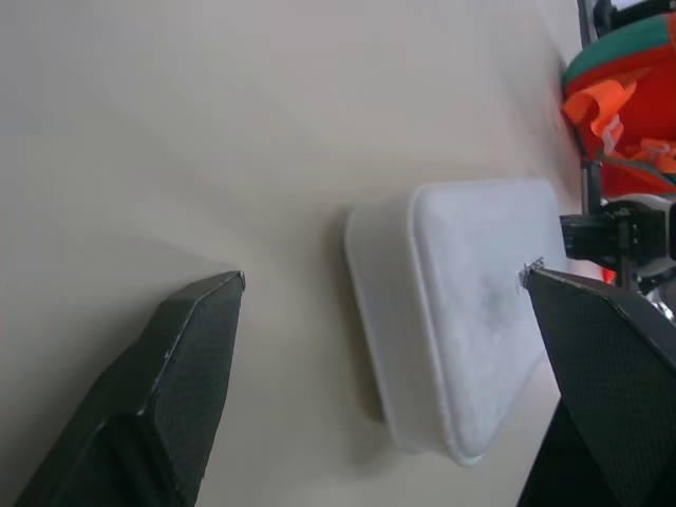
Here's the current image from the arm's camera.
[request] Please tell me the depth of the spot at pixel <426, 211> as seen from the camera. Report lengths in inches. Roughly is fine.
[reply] About 4 inches.
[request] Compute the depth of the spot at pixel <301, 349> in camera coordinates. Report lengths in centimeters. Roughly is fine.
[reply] About 11 centimeters.
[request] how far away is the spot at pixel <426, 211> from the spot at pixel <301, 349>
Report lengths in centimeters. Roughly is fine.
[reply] About 5 centimeters.
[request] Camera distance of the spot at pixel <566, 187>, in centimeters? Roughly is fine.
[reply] About 38 centimeters.
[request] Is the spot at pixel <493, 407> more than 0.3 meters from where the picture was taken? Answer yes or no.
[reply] No.
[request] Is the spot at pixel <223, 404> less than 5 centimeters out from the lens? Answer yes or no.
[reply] No.
